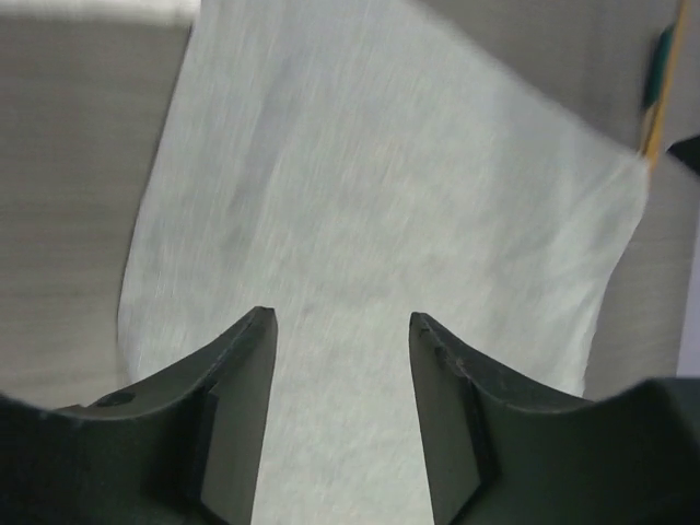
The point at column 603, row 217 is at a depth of 47cm.
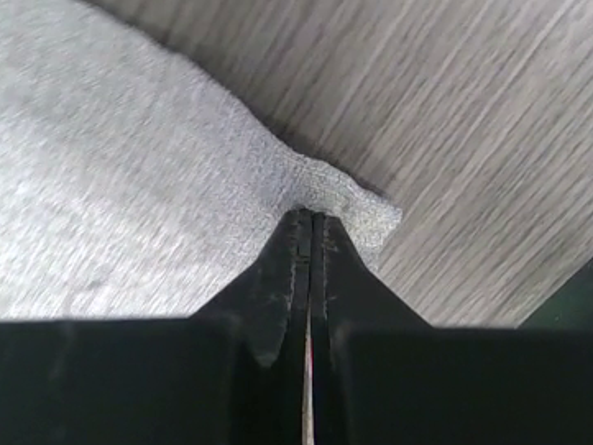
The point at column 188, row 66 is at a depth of 14cm.
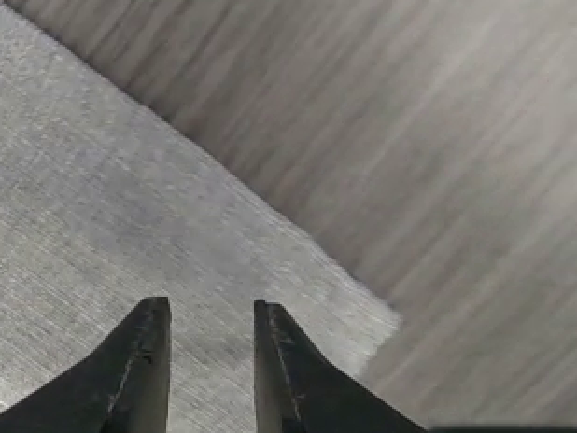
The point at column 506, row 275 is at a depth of 16cm.
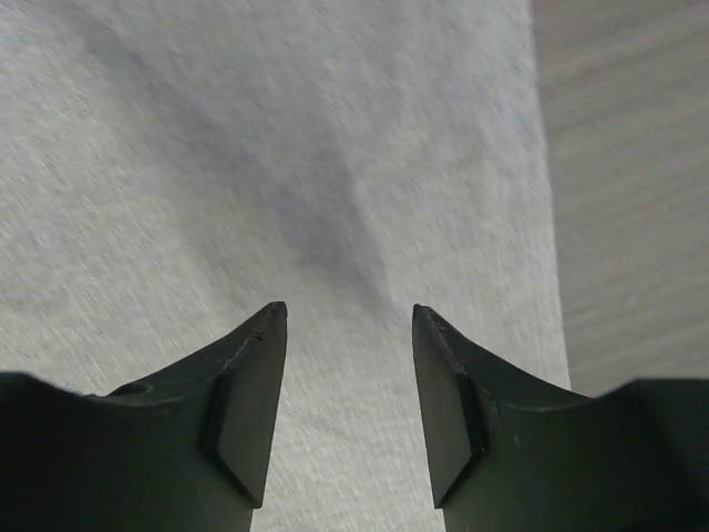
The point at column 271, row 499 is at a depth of 22cm.
